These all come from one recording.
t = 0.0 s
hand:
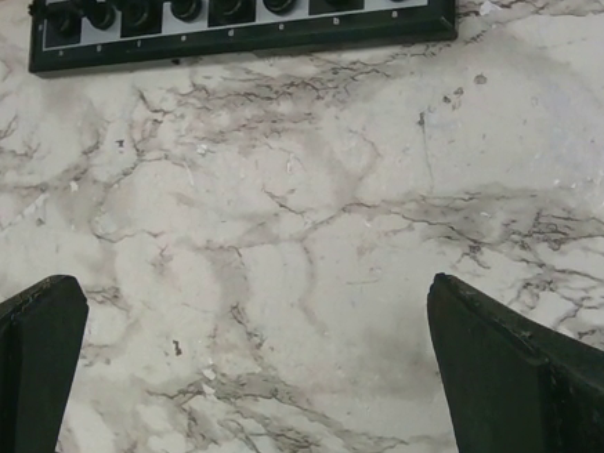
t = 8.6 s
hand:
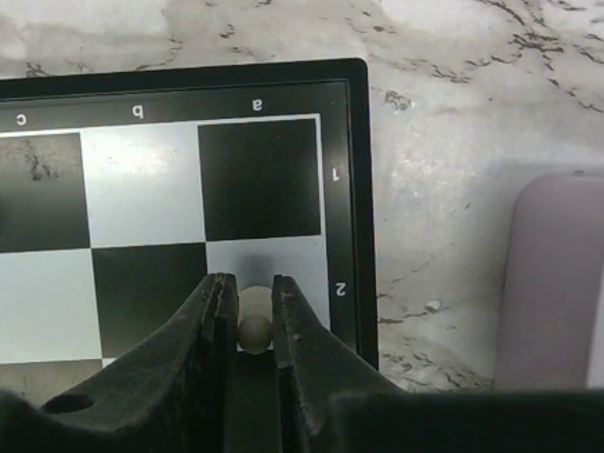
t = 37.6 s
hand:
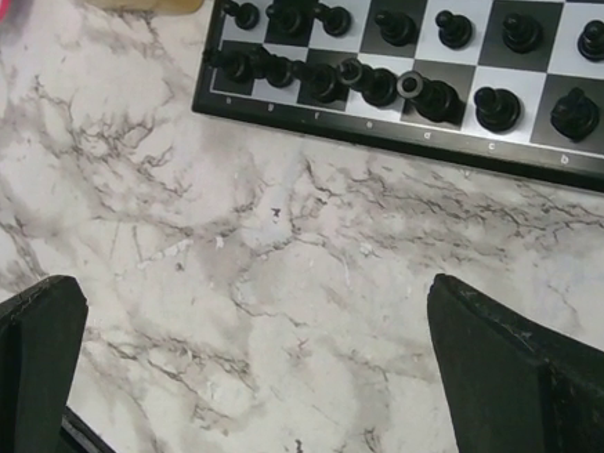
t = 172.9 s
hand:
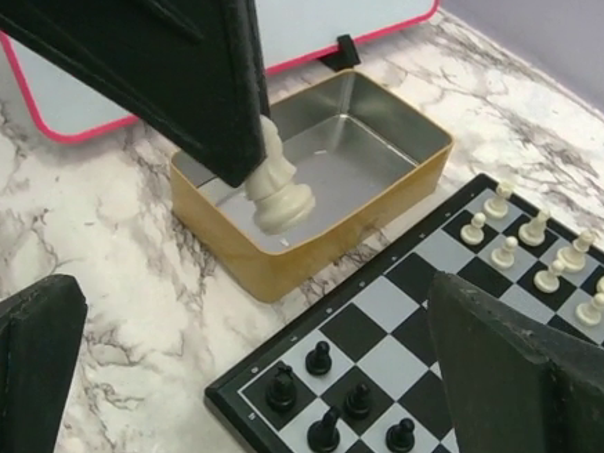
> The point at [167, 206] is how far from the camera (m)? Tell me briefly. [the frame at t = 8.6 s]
The point at [167, 206] sits about 0.162 m away.
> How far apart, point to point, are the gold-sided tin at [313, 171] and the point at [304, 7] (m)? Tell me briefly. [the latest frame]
~0.166 m
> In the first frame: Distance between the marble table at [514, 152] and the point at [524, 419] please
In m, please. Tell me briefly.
It comes to 0.232 m.
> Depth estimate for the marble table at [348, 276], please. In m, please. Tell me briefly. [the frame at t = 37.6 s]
Depth: 0.335 m.
